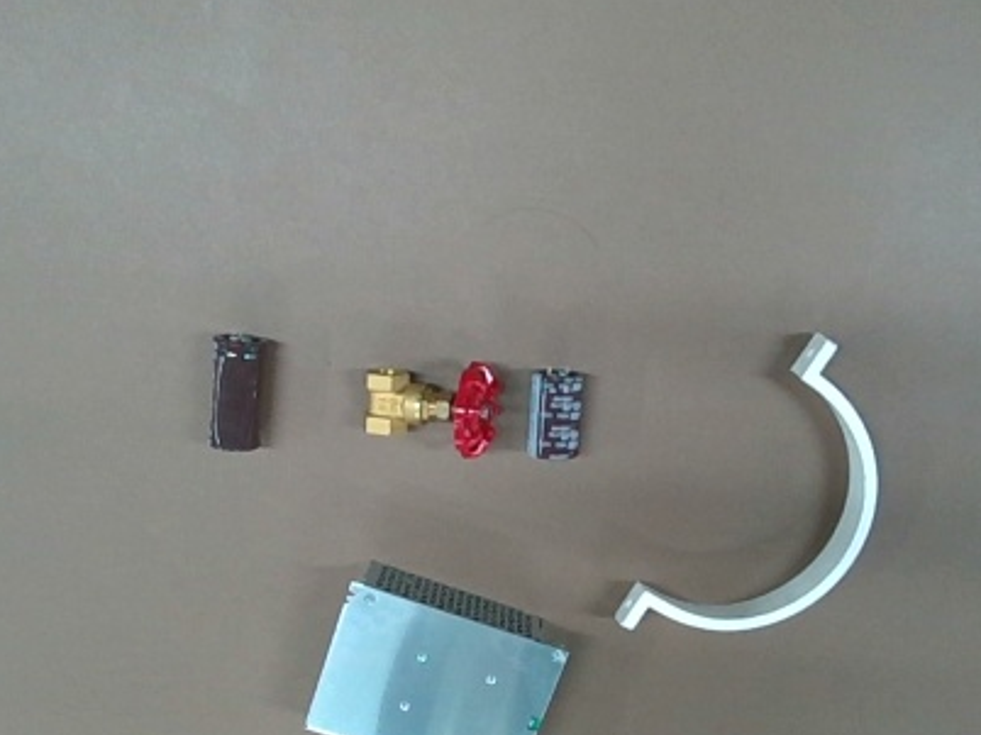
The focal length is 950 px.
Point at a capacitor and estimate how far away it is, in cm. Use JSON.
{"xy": [237, 391], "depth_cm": 51.9}
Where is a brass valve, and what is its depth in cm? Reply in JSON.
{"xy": [433, 409], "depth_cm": 51.7}
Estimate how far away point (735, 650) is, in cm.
57.8
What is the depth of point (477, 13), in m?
0.494
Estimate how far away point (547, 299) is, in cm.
52.9
